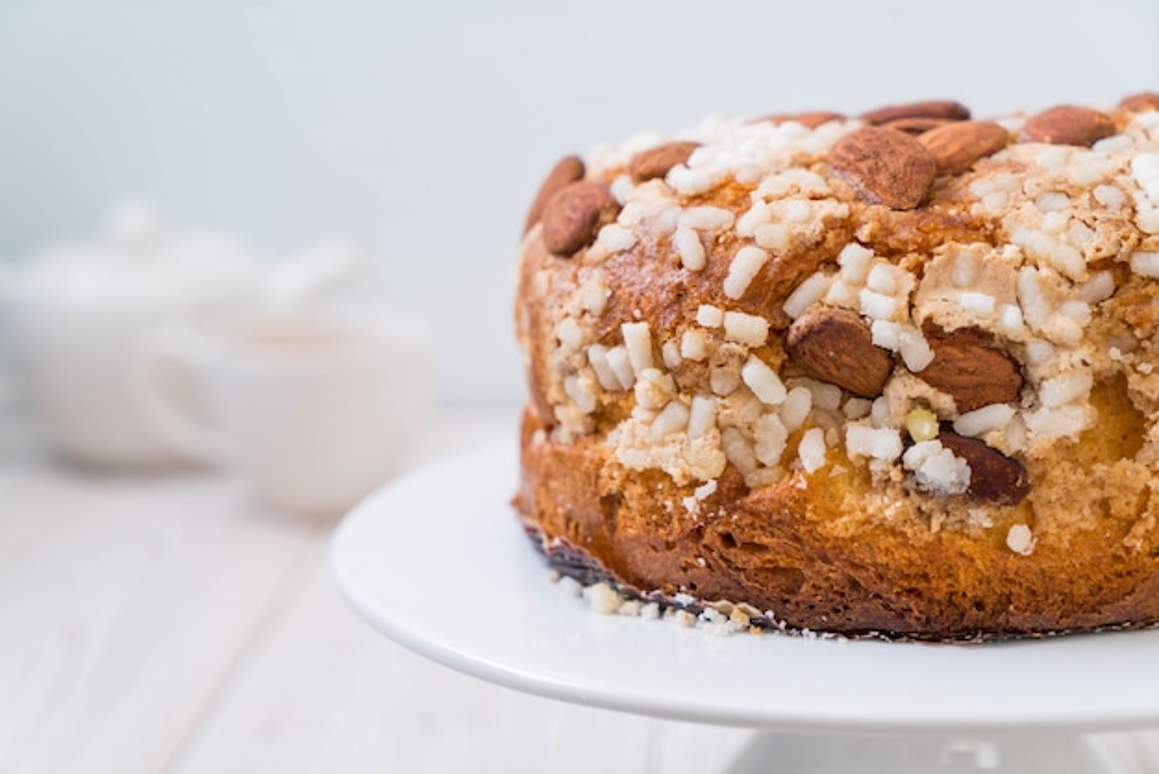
[request] Let me know the depth of the whole almond seen at [971, 369]. Report lengths in centimeters.
[reply] 50.7 cm.
[request] Given the white ceramic cup and the white sugar crumb seen at [937, 469], return the one closer to the camera.
[reply] The white sugar crumb.
[request] Figure out the length of the white sugar crumb seen at [937, 469]. Report lengths in centimeters.
[reply] 1.6 cm.
[request] What's the minimum gripper opening that fits around the white sugar crumb seen at [937, 469] in centimeters?
[reply] 1.0 cm.
[request] How long do you think the teapot lid is in centimeters?
[reply] 8.2 cm.
[request] For a 3 cm opening, is the whole almond seen at [971, 369] narrow enough? True or false?
[reply] True.
[request] Estimate the distance between the camera and the cup handle. Report lengths in centimeters.
[reply] 83.3 cm.
[request] From this photo, how wide is the cup handle in centimeters?
[reply] 2.5 cm.
